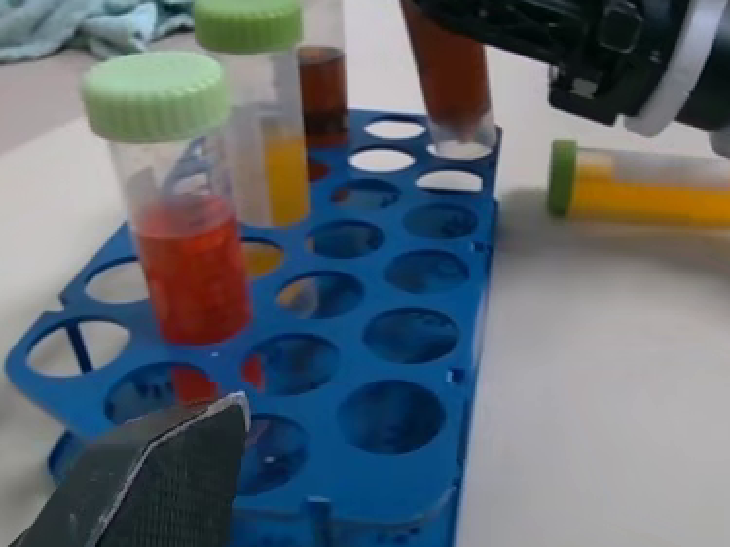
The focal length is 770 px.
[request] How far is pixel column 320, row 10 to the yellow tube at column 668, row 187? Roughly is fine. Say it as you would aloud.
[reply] seven inches
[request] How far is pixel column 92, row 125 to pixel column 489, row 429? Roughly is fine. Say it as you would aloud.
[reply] six inches
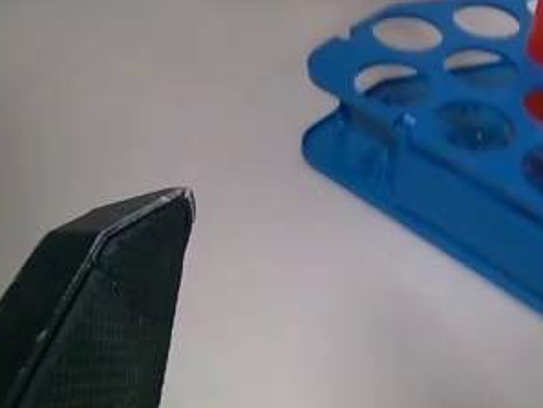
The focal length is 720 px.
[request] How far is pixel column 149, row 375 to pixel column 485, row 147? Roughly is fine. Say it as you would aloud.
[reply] seven inches
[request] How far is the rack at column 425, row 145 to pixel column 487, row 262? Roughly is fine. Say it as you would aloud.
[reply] two inches
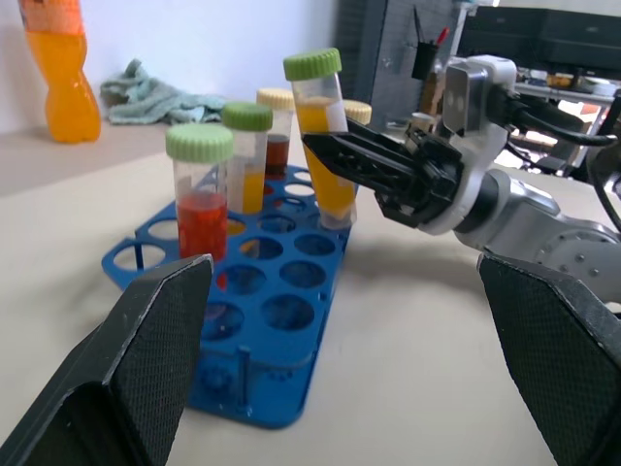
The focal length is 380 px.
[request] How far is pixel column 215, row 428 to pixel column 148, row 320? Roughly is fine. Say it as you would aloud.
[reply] five inches
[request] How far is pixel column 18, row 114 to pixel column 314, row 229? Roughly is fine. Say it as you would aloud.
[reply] nineteen inches
